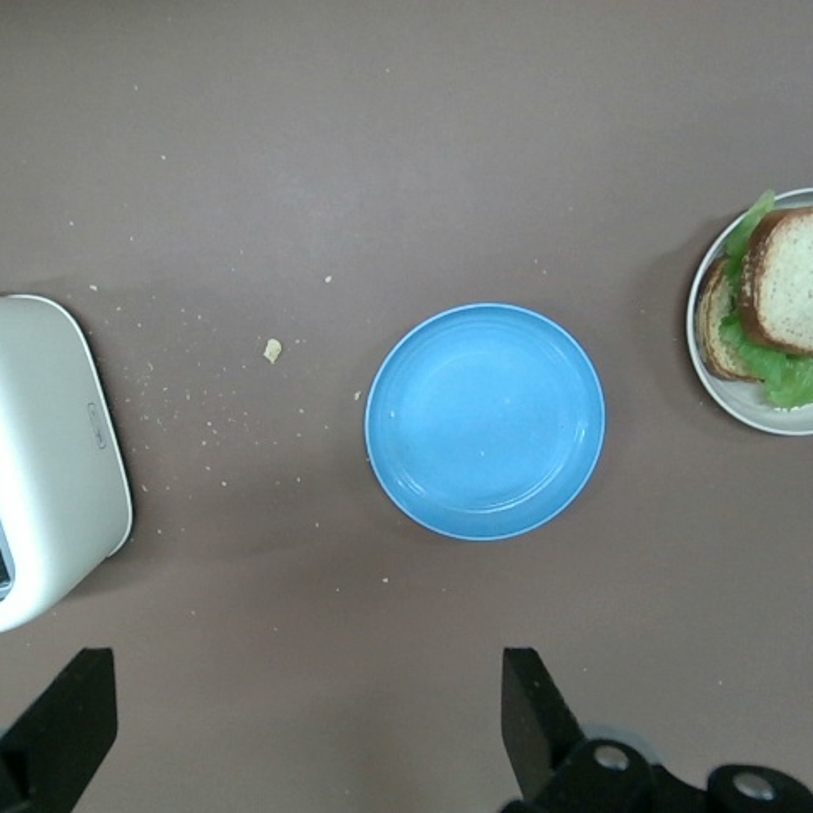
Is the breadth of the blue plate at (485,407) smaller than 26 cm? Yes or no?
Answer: Yes
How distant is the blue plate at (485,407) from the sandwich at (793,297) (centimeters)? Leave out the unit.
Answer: 24
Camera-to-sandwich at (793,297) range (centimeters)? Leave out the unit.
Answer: 49
